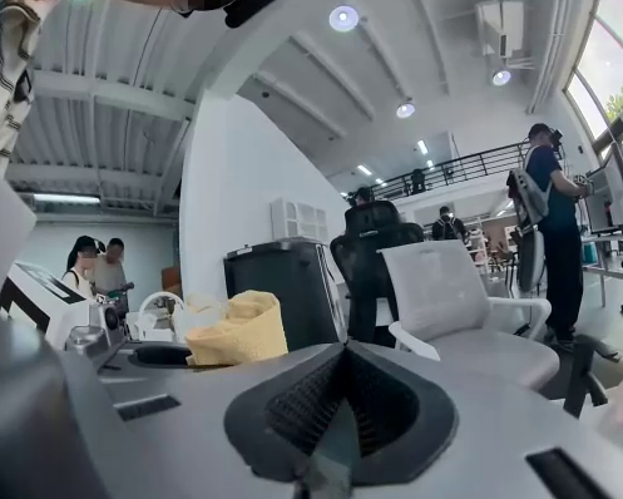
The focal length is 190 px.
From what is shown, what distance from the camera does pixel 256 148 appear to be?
2538 millimetres

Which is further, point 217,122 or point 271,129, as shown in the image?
point 271,129

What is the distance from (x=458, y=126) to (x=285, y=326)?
633.8 cm

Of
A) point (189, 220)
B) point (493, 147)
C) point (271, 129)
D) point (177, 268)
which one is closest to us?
point (189, 220)

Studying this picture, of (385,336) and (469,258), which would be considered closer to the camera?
(469,258)

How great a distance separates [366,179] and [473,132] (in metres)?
3.853

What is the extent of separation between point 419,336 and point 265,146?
118.32 inches

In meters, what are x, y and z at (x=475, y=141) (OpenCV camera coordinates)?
(4.330, -3.037, 3.565)

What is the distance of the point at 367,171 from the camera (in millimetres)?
6398

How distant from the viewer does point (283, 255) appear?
41.92 inches

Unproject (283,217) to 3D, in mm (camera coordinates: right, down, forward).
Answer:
(-360, -411, 2458)

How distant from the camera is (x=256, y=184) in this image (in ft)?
8.075

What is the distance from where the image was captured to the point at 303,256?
1.102 m

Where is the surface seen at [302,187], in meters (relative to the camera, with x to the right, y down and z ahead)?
(-0.161, -1.032, 3.105)

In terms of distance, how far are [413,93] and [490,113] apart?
7.421ft

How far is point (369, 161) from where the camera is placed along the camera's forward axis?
600.5 cm

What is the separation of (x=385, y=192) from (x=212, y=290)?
555.7 centimetres

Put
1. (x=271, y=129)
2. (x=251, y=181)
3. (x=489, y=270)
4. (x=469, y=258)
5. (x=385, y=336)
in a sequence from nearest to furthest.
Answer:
(x=469, y=258) → (x=385, y=336) → (x=251, y=181) → (x=271, y=129) → (x=489, y=270)

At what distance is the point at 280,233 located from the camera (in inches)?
98.19

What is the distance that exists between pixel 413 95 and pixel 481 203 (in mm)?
3718

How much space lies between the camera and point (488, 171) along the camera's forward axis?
349.7 centimetres

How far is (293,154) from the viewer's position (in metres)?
3.090

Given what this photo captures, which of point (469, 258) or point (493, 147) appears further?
point (493, 147)
